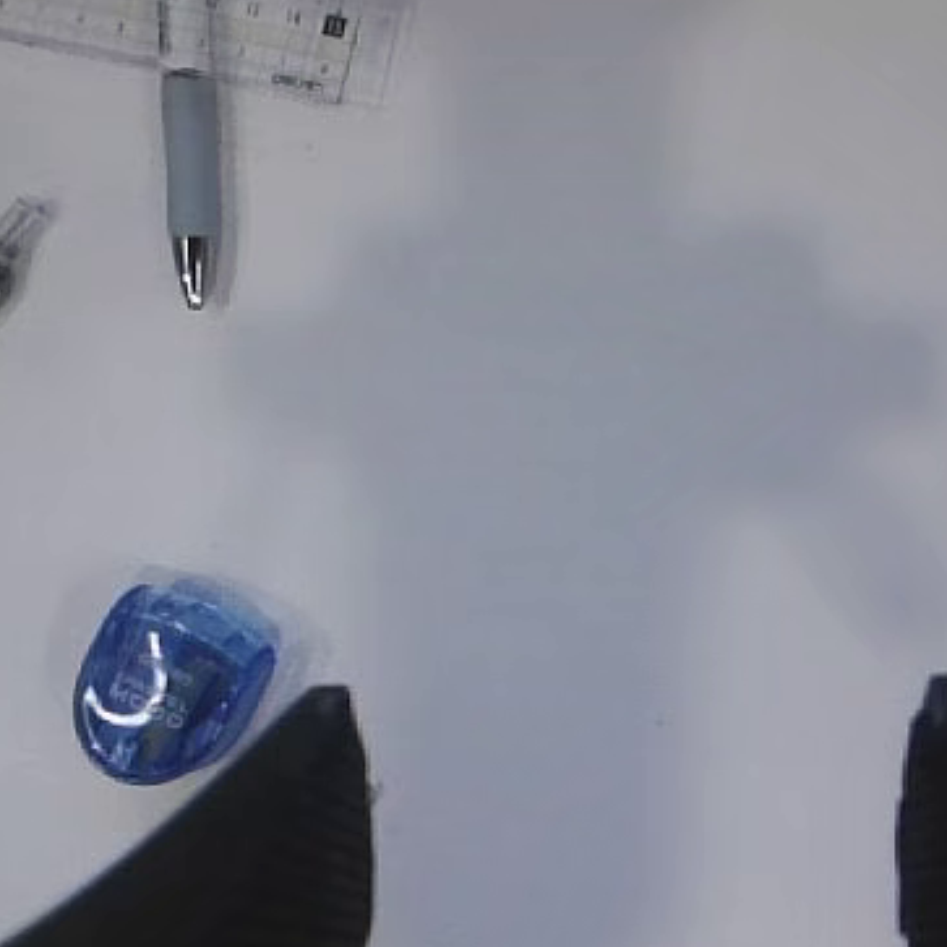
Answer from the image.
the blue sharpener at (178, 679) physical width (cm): 4
